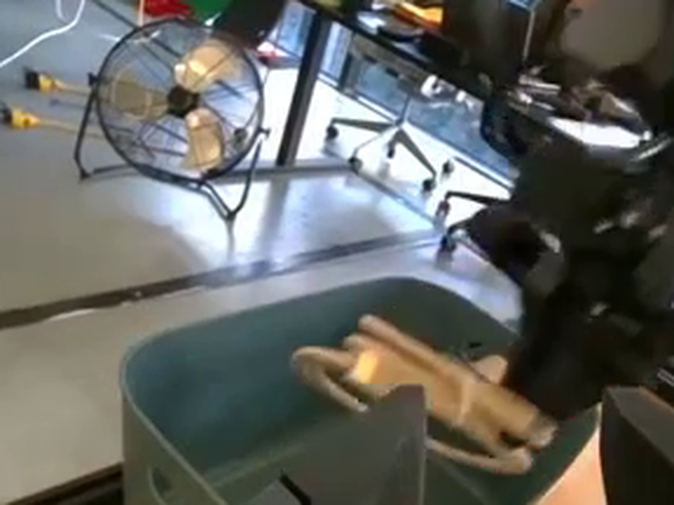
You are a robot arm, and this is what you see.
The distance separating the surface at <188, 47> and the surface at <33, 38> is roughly 1.18 m.
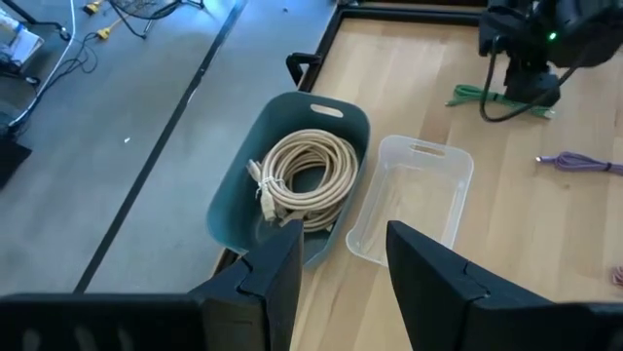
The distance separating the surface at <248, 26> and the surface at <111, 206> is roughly 1.47 m.
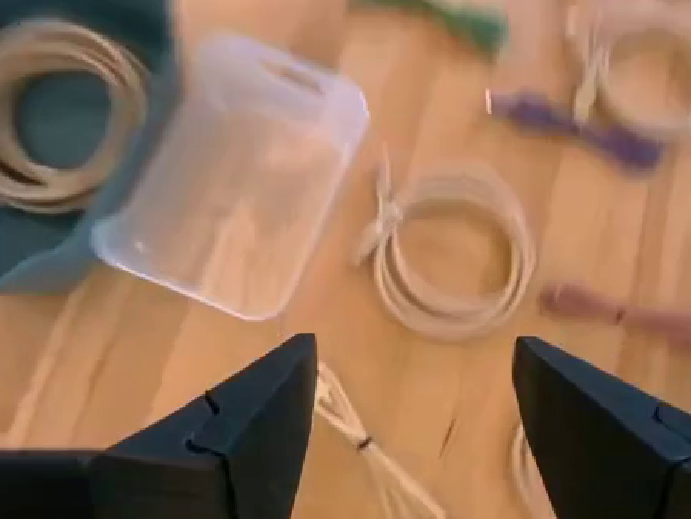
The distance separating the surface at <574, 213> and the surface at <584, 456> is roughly 0.44 m.
